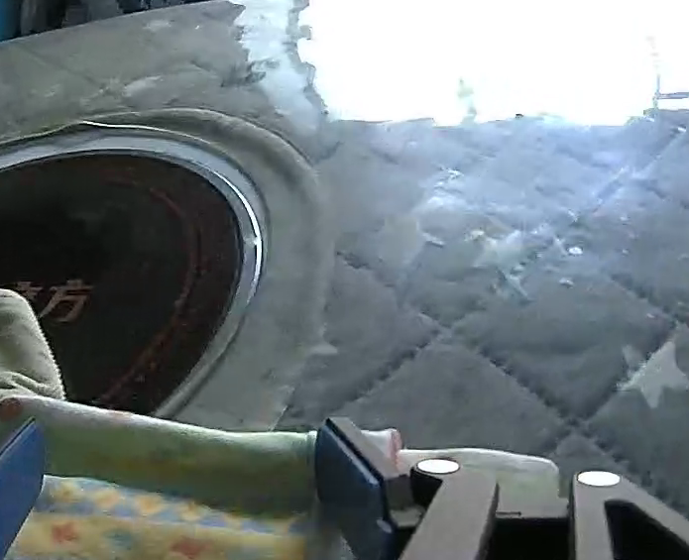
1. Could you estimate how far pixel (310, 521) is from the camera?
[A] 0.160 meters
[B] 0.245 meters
[A]
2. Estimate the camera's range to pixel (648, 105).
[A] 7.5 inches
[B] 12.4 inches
[B]
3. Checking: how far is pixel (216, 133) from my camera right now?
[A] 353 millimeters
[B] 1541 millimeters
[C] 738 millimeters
[A]
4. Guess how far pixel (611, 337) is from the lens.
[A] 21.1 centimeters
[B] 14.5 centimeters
[A]
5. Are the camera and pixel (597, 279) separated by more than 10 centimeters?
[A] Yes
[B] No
[A]
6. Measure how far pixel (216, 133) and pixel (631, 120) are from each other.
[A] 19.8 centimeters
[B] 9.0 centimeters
[A]
